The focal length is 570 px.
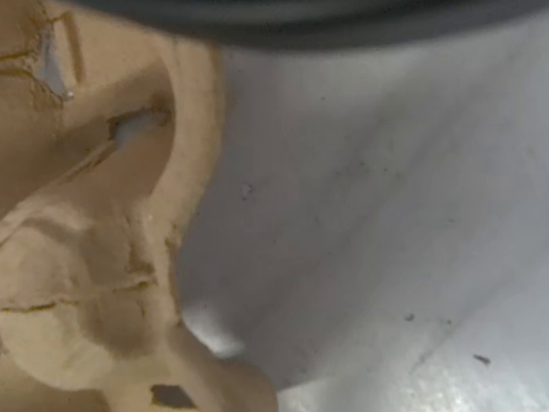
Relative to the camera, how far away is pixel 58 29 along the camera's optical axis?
0.500 feet

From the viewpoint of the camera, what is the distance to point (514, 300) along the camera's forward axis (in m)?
0.134

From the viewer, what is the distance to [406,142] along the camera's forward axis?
0.135 m

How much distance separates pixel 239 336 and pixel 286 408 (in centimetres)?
2.1

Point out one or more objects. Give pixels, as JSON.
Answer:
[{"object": "brown two-cup carrier", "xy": [49, 186]}]

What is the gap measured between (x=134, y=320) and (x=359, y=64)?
0.075m

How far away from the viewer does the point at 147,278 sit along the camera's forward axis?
105mm

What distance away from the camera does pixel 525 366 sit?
0.444 ft

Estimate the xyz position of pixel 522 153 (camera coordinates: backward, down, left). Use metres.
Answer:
(-0.127, -0.011, -0.053)

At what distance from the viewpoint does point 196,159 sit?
9.9 centimetres

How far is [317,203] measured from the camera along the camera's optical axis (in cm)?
14.5

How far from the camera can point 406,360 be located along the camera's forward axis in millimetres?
144

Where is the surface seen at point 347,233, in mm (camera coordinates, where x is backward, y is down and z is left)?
(-144, 6, -17)
